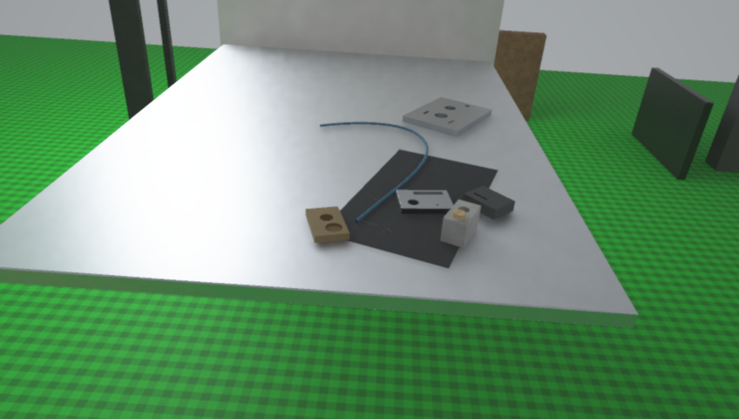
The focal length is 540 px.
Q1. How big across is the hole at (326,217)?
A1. 2.3 cm

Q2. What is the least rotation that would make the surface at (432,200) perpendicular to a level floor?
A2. 90°

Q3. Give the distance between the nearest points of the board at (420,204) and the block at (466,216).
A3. 2.6 cm

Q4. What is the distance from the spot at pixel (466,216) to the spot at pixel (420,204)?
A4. 11.5 cm

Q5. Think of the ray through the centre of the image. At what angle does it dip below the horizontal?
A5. 29°

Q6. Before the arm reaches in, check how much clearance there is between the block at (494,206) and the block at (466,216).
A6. 4.6 cm

